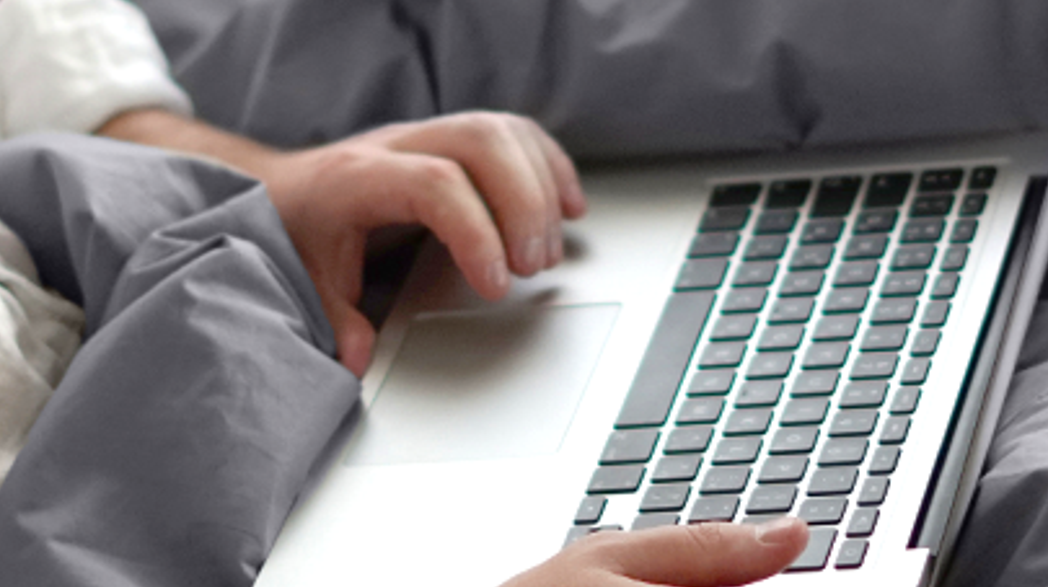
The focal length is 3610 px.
What is the maximum extent of the laptop trackpad?
A: 55 millimetres B: 91 millimetres
Answer: B
How far apart, point to point, are the laptop trackpad near [485, 386] and the silver laptop near [712, 360]?
A: 49 millimetres B: 73 millimetres
Answer: B
If I'm looking through this camera, how far away is the laptop keyboard?
A: 1109 millimetres B: 1924 millimetres
Answer: A
